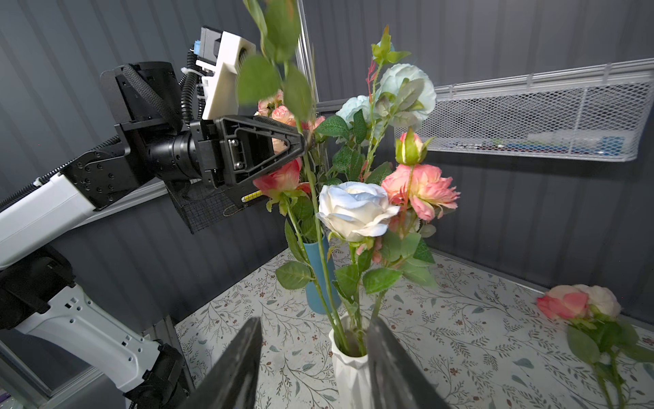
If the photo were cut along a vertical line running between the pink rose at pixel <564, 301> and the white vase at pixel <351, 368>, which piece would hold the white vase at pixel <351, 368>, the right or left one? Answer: left
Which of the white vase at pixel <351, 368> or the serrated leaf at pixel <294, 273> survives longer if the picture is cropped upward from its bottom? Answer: the serrated leaf
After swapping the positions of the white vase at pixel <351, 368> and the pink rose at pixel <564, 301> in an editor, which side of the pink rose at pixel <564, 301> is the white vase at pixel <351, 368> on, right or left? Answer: right
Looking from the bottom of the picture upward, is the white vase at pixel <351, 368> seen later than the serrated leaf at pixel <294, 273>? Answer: no
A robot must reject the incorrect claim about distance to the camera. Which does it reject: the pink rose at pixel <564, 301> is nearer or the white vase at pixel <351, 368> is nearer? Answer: the pink rose is nearer
